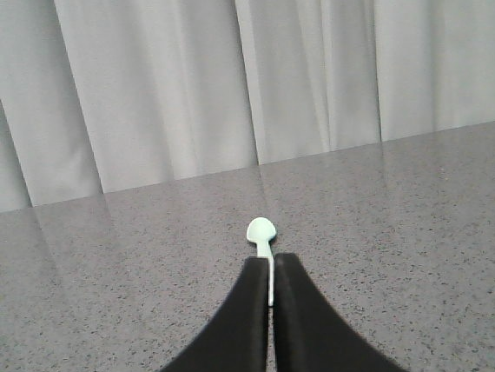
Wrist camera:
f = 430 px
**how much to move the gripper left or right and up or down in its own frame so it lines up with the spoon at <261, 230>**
0.2 centimeters to the left; 15.5 centimeters down.

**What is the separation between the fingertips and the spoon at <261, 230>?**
Roughly 34.6 centimeters.

